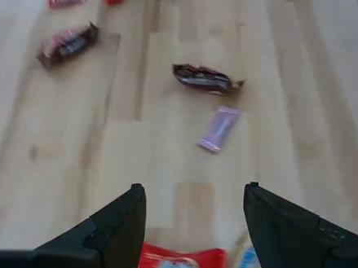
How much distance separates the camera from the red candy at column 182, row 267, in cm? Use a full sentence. The red candy at column 182, row 267 appears at a camera distance of 23.4 centimetres.
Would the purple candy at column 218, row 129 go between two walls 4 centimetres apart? yep
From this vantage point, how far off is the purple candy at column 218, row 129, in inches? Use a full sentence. The purple candy at column 218, row 129 sits 12.1 inches from the camera.
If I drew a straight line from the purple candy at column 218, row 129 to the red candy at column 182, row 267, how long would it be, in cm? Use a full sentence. A string stretched from the purple candy at column 218, row 129 to the red candy at column 182, row 267 would measure 15.3 centimetres.
